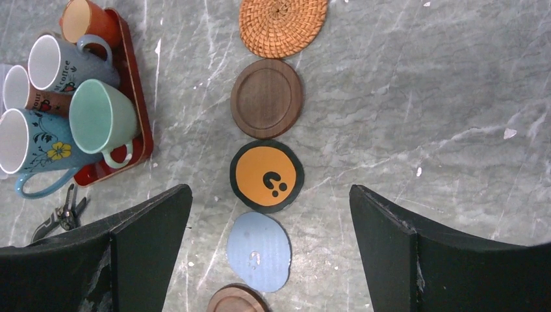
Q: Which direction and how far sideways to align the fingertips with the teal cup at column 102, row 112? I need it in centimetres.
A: 22.4 cm left.
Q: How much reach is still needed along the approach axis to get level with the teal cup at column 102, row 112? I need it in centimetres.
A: 19.1 cm in the pointing direction.
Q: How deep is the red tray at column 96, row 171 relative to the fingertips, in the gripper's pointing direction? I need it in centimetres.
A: 17.9 cm.
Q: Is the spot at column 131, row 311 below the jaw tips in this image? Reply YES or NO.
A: YES.
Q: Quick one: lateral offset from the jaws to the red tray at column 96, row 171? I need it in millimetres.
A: Roughly 284 mm left.
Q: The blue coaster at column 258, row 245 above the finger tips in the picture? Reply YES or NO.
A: NO.
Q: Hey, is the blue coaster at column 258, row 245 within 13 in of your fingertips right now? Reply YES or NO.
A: YES.
